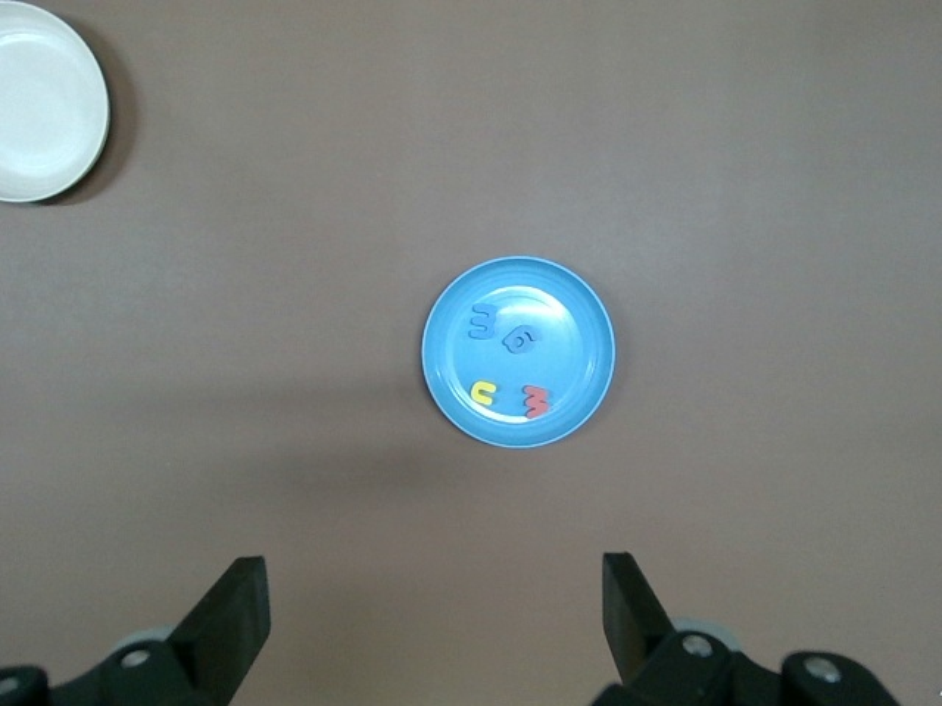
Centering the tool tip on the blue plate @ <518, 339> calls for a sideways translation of 6 cm right.
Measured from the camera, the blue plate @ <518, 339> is 60 cm away.
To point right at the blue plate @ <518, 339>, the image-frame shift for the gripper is up.
